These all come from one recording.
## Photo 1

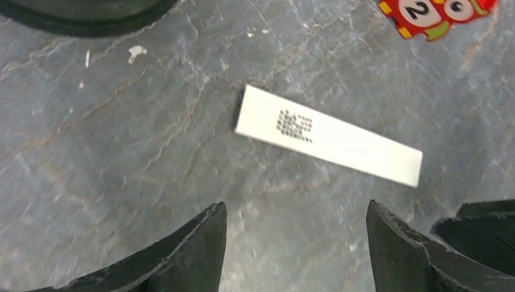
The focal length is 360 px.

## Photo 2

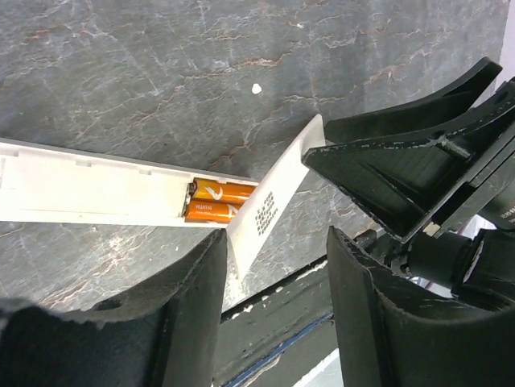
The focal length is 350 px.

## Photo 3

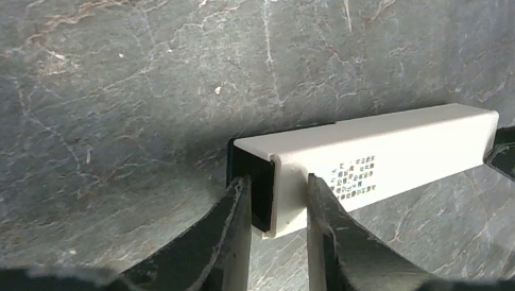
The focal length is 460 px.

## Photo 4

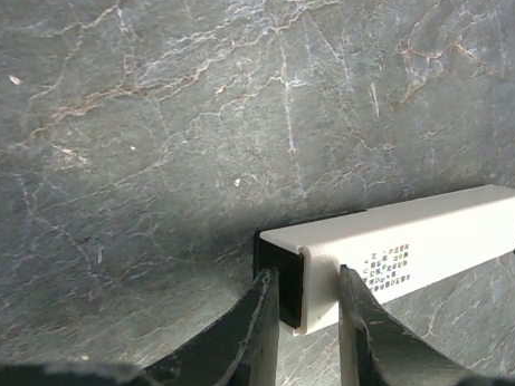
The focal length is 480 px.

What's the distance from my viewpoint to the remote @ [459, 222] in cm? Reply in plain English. I'd say 18.2 cm.
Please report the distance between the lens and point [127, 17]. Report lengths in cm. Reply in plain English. Maybe 12.0 cm.
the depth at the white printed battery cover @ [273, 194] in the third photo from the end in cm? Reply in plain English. Approximately 19.0 cm.
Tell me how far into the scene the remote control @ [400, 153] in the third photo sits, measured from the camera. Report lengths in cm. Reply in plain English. Looks like 17.9 cm.
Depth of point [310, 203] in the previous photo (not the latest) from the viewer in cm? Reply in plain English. Close to 13.2 cm.
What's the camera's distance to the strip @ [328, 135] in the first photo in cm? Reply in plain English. It's about 23.5 cm away.
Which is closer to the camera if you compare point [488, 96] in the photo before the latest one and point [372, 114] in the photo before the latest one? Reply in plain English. Point [372, 114] in the photo before the latest one is the nearer one.
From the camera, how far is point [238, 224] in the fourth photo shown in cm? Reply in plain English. Roughly 15.1 cm.
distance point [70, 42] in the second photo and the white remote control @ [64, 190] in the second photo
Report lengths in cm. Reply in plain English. About 6.4 cm.
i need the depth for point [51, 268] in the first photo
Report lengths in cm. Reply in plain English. Depth: 17.4 cm.
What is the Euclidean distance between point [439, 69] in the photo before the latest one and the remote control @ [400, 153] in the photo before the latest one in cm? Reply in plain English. ~7.7 cm
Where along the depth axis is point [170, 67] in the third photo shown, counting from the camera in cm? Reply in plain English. Close to 13.5 cm.
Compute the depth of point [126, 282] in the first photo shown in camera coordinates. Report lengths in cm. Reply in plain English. Roughly 7.7 cm from the viewpoint.
